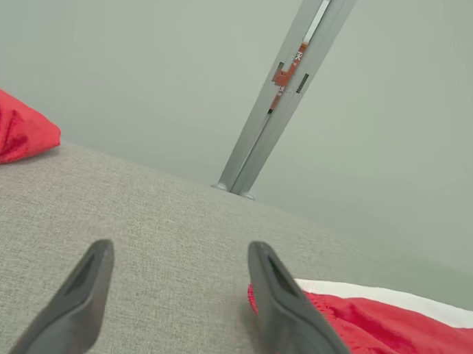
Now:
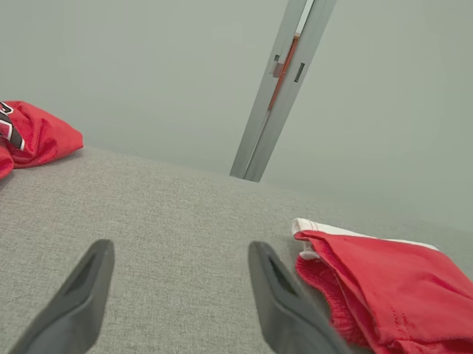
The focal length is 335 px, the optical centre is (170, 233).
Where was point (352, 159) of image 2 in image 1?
[345, 178]
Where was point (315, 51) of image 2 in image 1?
[322, 61]
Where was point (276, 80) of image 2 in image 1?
[278, 88]
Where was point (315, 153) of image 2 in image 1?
[309, 168]
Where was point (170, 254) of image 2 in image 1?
[144, 290]
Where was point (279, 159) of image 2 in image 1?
[271, 171]
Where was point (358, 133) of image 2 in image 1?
[355, 153]
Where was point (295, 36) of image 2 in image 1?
[303, 44]
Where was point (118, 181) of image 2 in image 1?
[96, 190]
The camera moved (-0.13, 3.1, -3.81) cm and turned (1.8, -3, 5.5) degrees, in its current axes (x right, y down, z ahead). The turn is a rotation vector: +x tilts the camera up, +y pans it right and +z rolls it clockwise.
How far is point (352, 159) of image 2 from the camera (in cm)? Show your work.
Match in image 1: (345, 178)
Lens distortion: small
With the camera's turn undone = (345, 178) rotated by (-1.8, 3, -5.5) degrees = (361, 170)
Shift in y = 170 - 159 = 11 px
Pixels from centre = 170 - 233 = -63 px
Depth = (focal length × move down - pixels from centre × move ahead) / shift = (335 × 3.1 - (-63) × (-3.81)) / 11 = (1038.5 - 240.03) / 11 = 798.47 / 11 = 72.6 cm
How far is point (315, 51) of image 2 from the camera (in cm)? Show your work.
Match in image 1: (322, 61)
Lens distortion: small
With the camera's turn undone = (322, 61) rotated by (-1.8, 3, -5.5) degrees = (324, 56)
Shift in x = 324 - 315 = 9 px, too small to triangulate
Depth by eye ≈ 62.5 cm
